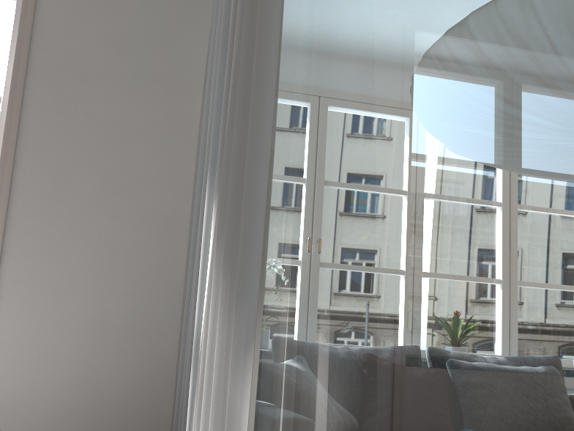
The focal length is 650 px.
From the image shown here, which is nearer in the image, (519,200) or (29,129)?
(519,200)

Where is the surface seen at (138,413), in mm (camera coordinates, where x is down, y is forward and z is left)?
(849, 2742, 639)

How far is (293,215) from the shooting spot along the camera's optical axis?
1302 millimetres

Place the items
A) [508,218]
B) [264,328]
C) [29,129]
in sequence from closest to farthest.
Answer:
[508,218]
[264,328]
[29,129]

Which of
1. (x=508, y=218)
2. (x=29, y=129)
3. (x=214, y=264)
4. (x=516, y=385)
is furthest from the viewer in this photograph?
(x=29, y=129)

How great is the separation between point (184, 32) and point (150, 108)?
418mm

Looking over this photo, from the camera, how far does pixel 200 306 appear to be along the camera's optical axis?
5.86 feet

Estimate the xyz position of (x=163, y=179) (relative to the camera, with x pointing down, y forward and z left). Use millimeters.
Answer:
(-164, 2980, 563)

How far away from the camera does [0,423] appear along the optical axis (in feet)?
8.60

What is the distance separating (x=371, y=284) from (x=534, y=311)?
0.35 metres

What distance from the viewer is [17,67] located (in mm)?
2929

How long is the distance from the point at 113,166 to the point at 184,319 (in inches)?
37.0

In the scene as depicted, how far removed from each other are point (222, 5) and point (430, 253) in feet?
5.75

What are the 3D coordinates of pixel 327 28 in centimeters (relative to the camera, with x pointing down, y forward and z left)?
(-33, 118, -7)

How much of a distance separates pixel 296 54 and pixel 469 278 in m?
1.00

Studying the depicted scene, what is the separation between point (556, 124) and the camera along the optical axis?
46cm

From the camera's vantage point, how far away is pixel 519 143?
50 cm

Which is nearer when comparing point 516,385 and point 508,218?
point 516,385

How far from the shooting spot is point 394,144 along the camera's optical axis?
773mm

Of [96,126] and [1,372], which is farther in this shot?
[96,126]

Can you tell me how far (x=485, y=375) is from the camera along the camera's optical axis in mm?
506

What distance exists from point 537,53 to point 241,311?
768 millimetres

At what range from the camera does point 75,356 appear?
2738 mm
